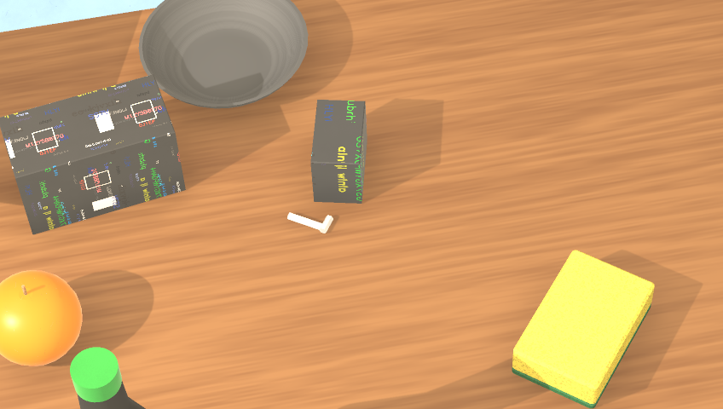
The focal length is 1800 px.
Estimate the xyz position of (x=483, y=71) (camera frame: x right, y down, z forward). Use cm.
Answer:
(10.5, -11.5, 155.2)

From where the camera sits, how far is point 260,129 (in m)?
1.521

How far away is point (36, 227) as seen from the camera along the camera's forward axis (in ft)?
4.778

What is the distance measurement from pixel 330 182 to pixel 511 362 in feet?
0.687

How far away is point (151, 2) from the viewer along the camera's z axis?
2792 millimetres

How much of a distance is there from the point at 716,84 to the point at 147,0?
1.427m

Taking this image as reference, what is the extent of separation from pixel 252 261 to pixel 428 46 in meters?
0.267

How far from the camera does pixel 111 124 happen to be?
142.9cm

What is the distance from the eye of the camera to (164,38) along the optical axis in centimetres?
156.3

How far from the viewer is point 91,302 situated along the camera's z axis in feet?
4.670

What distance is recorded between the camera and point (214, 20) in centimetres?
158.5

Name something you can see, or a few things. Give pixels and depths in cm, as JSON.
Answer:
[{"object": "box", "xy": [338, 151], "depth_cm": 143.6}, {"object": "bowl", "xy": [222, 49], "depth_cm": 157.0}]

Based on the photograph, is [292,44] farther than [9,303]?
Yes

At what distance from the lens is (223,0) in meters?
1.584

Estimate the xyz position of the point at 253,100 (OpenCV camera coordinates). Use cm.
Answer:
(-9.0, -8.6, 149.9)

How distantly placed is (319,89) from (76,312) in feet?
1.025

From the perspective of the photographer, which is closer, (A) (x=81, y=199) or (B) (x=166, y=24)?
(A) (x=81, y=199)

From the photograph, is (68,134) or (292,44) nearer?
(68,134)
